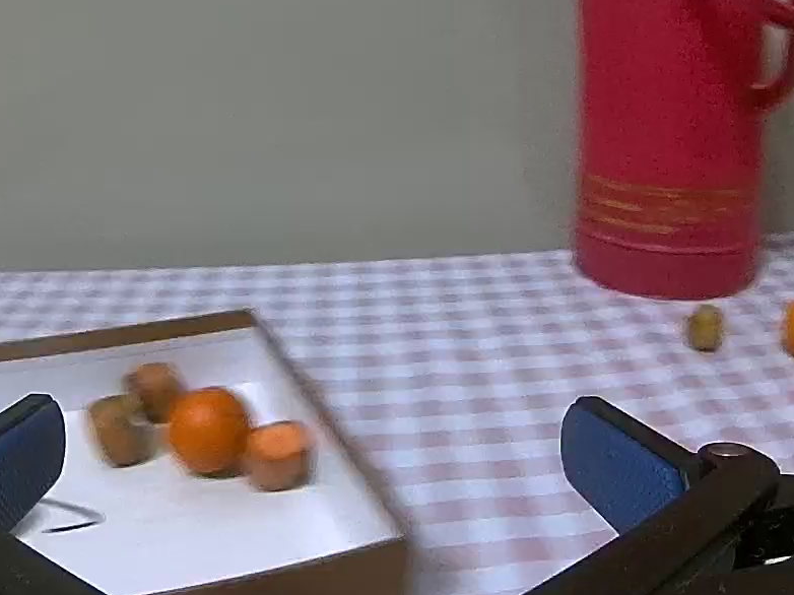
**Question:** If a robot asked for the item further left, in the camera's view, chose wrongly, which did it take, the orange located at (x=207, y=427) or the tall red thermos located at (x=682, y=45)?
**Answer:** the tall red thermos

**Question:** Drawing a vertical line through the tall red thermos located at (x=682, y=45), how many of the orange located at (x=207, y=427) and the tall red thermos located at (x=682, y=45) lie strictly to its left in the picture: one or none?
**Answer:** one

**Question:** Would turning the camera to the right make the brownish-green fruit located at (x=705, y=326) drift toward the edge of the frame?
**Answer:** no

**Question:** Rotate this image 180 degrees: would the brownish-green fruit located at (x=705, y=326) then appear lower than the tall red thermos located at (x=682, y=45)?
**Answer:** no

